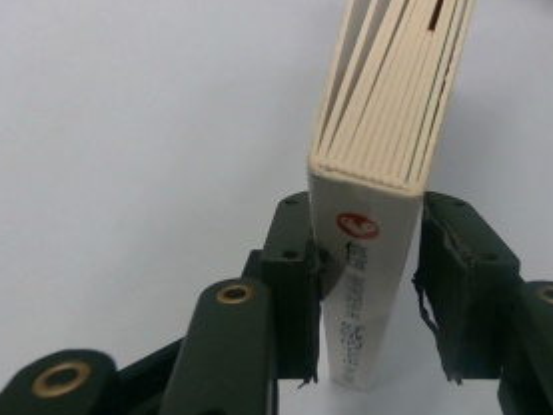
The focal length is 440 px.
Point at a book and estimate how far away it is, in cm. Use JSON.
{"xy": [390, 106], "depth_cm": 7.6}
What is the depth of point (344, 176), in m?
0.071
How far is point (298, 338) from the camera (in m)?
0.084
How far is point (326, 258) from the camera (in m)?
0.090
